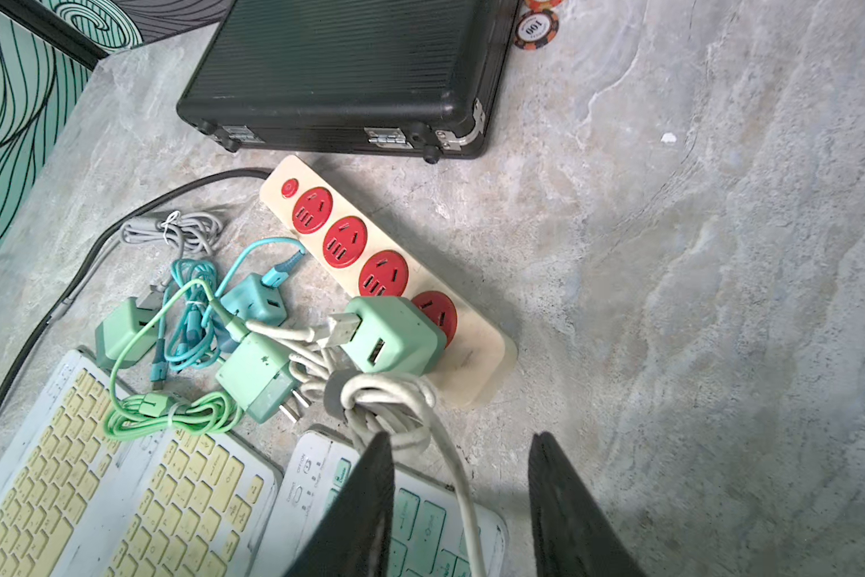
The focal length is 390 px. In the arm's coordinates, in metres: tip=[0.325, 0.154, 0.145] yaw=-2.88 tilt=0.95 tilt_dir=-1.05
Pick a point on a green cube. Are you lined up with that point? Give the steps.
Green cube: pixel (390, 336)
Going straight down, the gripper lands at: (542, 441)
Offset right in the image: about -0.055 m
Offset up in the image: about 0.043 m
Image right, in the arm's axes = (cos(yaw), sin(yaw)) = (cos(-2.88), sin(-2.88)) = (-0.966, -0.259)
Image up, in the arm's axes = (-sin(yaw), cos(yaw)) = (0.259, -0.966)
Move = offset right * image right + offset up * image up = -0.055 * (-0.966, -0.259) + 0.043 * (0.259, -0.966) = (0.064, -0.027) m
New position = tip + move = (0.325, 0.154) + (0.064, -0.027) = (0.389, 0.127) m
Distance to move = sqrt(0.064^2 + (-0.027)^2) = 0.069 m
Lined up (within 0.02 m)? 0.069 >= 0.02, so no
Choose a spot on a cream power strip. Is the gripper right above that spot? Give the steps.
Cream power strip: pixel (372, 265)
Going straight down, the gripper lands at: (542, 441)
Offset right in the image: about -0.101 m
Offset up in the image: about 0.099 m
Image right, in the arm's axes = (cos(yaw), sin(yaw)) = (cos(-2.88), sin(-2.88)) = (-0.966, -0.259)
Image up, in the arm's axes = (-sin(yaw), cos(yaw)) = (0.259, -0.966)
Move = offset right * image right + offset up * image up = -0.101 * (-0.966, -0.259) + 0.099 * (0.259, -0.966) = (0.123, -0.069) m
New position = tip + move = (0.325, 0.154) + (0.123, -0.069) = (0.448, 0.085) m
Distance to move = sqrt(0.123^2 + (-0.069)^2) = 0.141 m
Lined up (within 0.02 m)? 0.141 >= 0.02, so no
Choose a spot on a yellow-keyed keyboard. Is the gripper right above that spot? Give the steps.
Yellow-keyed keyboard: pixel (93, 479)
Going straight down, the gripper lands at: (542, 441)
Offset right in the image: about -0.363 m
Offset up in the image: about -0.030 m
Image right, in the arm's axes = (cos(yaw), sin(yaw)) = (cos(-2.88), sin(-2.88)) = (-0.966, -0.259)
Image up, in the arm's axes = (-sin(yaw), cos(yaw)) = (0.259, -0.966)
Move = offset right * image right + offset up * image up = -0.363 * (-0.966, -0.259) + (-0.030) * (0.259, -0.966) = (0.343, 0.123) m
New position = tip + move = (0.325, 0.154) + (0.343, 0.123) = (0.668, 0.277) m
Distance to move = sqrt(0.343^2 + 0.123^2) = 0.364 m
Lined up (within 0.02 m)? 0.364 >= 0.02, so no
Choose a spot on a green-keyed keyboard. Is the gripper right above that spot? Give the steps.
Green-keyed keyboard: pixel (419, 520)
Going straight down, the gripper lands at: (542, 441)
Offset right in the image: about -0.072 m
Offset up in the image: about -0.039 m
Image right, in the arm's axes = (cos(yaw), sin(yaw)) = (cos(-2.88), sin(-2.88)) = (-0.966, -0.259)
Image up, in the arm's axes = (-sin(yaw), cos(yaw)) = (0.259, -0.966)
Move = offset right * image right + offset up * image up = -0.072 * (-0.966, -0.259) + (-0.039) * (0.259, -0.966) = (0.059, 0.056) m
New position = tip + move = (0.325, 0.154) + (0.059, 0.056) = (0.384, 0.210) m
Distance to move = sqrt(0.059^2 + 0.056^2) = 0.081 m
Lined up (within 0.02 m)? 0.081 >= 0.02, so no
